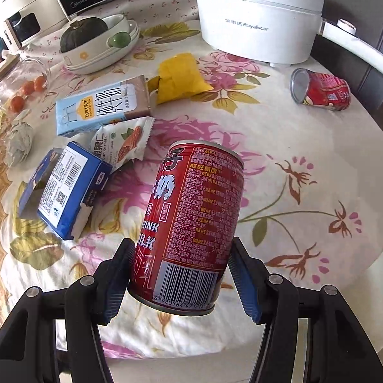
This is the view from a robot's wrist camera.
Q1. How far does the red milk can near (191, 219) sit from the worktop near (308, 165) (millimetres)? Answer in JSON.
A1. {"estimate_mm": 167}

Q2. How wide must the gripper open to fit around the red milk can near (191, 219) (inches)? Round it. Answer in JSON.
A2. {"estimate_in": 2}

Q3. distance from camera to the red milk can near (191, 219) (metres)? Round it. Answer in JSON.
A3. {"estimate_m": 0.09}

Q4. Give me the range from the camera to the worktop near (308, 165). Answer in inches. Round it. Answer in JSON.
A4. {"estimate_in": 7}

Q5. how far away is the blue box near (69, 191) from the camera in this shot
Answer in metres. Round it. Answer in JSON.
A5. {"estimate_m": 0.17}

